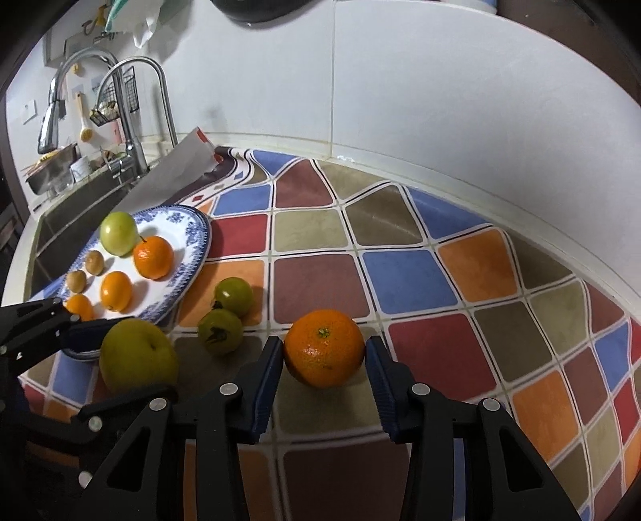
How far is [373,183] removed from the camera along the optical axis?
0.239 m

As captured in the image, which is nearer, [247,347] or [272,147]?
[247,347]

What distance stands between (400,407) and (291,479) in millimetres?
82

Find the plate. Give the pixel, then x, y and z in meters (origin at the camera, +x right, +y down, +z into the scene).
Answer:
(196, 237), at (-0.126, -0.038, 0.220)

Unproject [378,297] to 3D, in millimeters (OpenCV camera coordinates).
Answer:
(42, 16, 186)

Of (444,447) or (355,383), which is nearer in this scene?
(444,447)

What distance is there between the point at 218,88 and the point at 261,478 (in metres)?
0.476

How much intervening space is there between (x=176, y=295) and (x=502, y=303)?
0.273 metres

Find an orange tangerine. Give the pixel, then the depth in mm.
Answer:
[324,346], 109 mm

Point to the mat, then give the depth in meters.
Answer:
[440, 281], 0.197 meters

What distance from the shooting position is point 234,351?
152 mm

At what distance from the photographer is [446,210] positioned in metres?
0.209

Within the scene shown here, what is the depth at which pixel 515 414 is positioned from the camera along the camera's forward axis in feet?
0.366

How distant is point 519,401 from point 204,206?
1.248 feet

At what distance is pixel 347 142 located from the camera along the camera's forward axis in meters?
0.255

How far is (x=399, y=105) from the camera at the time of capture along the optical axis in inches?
7.64

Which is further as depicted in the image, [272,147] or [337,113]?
[272,147]

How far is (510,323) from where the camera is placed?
6.47 inches

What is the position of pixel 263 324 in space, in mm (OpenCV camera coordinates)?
(-43, 34, 168)

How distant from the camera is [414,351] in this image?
0.503ft
